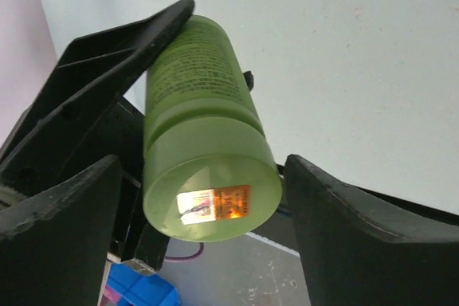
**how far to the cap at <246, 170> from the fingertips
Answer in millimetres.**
40

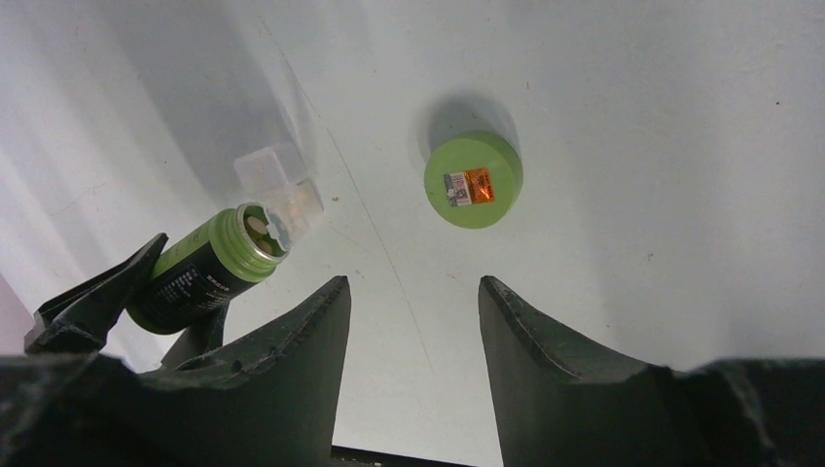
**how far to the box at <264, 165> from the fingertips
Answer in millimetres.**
163

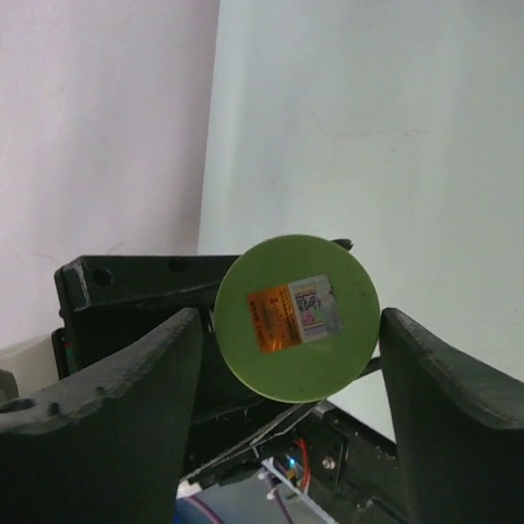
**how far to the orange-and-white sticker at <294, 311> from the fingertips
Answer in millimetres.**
12

